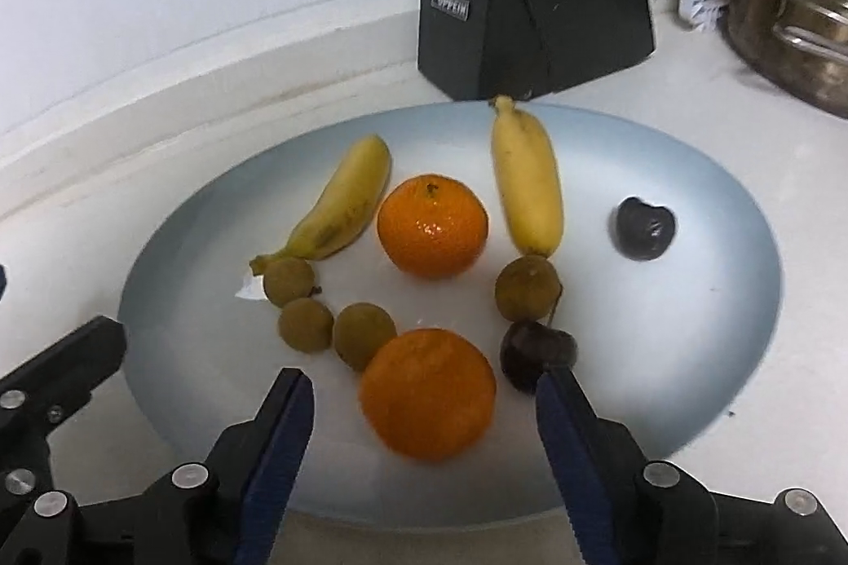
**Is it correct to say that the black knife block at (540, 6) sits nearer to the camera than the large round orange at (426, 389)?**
no

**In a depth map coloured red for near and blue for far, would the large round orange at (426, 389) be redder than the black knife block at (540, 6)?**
yes

